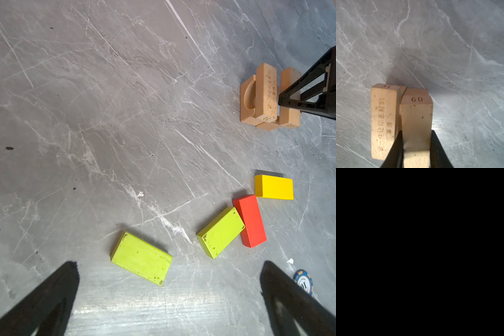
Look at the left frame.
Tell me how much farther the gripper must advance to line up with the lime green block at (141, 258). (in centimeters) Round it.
About 7 centimeters, forward only.
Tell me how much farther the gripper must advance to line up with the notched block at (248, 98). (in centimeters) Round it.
About 23 centimeters, forward only.
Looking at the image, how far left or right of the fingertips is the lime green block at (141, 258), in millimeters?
Looks like 27 millimeters left.
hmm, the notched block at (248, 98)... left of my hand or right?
Right!
